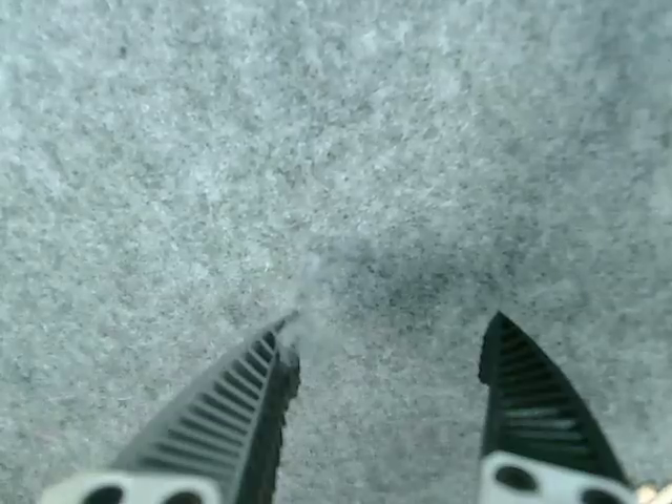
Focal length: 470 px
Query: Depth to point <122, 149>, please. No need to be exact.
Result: I'd estimate 5 in.
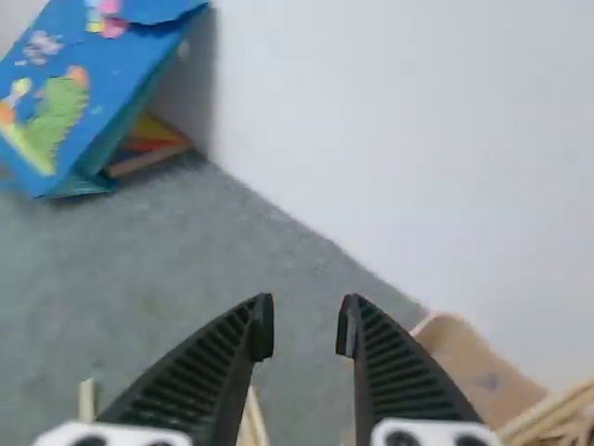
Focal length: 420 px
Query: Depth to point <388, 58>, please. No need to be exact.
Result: I'd estimate 13 in.
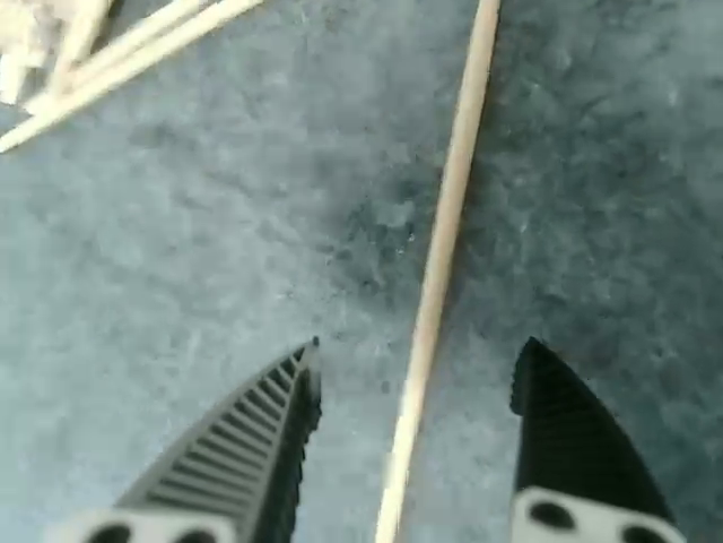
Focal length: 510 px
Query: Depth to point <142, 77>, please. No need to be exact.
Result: I'd estimate 7 in.
